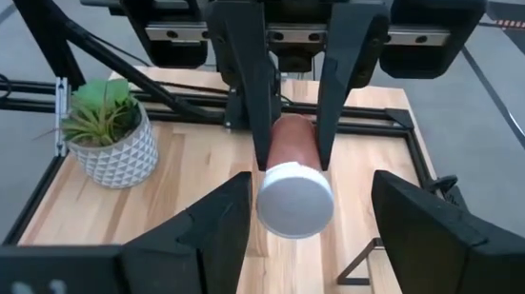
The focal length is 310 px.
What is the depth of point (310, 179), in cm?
10.3
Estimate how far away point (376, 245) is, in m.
0.38
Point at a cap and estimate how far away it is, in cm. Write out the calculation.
Pixel: (294, 203)
Edge pixels: (256, 200), (333, 200)
Apparent span = 333 - 256 = 77 px
Physical span: about 2.6 cm
Distance = focal length * physical span / apparent span = 310 * 2.6 / 77 = 10.5 cm
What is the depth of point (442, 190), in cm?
64.9
